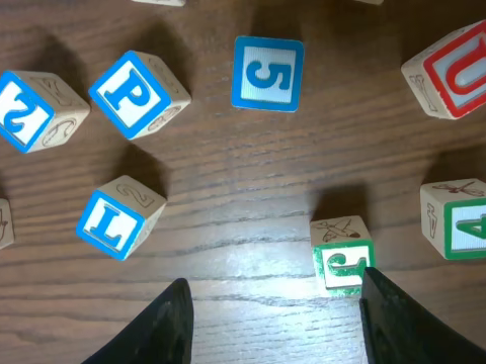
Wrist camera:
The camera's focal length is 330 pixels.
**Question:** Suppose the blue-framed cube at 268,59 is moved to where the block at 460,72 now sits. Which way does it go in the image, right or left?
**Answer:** right

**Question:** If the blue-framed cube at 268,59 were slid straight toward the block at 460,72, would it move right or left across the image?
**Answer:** right

